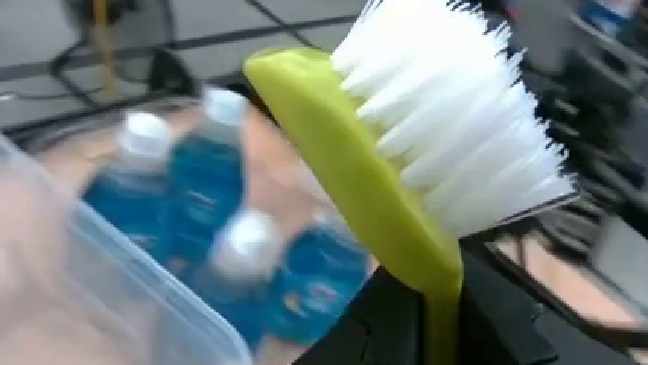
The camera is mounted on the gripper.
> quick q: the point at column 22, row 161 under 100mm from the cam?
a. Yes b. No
b.
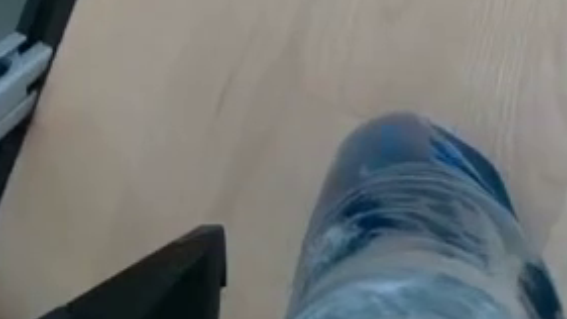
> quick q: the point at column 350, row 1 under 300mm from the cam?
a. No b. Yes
b.
